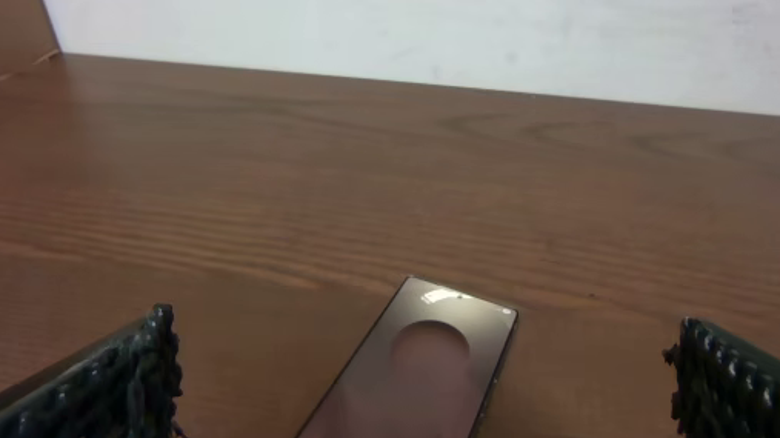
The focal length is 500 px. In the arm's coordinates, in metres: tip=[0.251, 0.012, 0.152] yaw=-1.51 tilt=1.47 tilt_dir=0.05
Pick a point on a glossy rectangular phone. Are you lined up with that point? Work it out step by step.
Glossy rectangular phone: pixel (408, 394)
Going straight down, the gripper lands: below the image
Gap right in the image ~ -0.006 m
Gap up in the image ~ 0.095 m
Image right, in the arm's axes = (cos(yaw), sin(yaw)) = (cos(-1.51), sin(-1.51)) = (0.061, -0.998)
Image up, in the arm's axes = (-sin(yaw), cos(yaw)) = (0.998, 0.061)
Move = gap right * image right + gap up * image up = -0.006 * (0.061, -0.998) + 0.095 * (0.998, 0.061) = (0.094, 0.012) m
Goal = tip + move = (0.251, 0.012) + (0.094, 0.012) = (0.345, 0.024) m
Length of the move = sqrt(0.094**2 + 0.012**2) = 0.095 m
Lined up (within 0.02 m)? 0.095 >= 0.02, so no
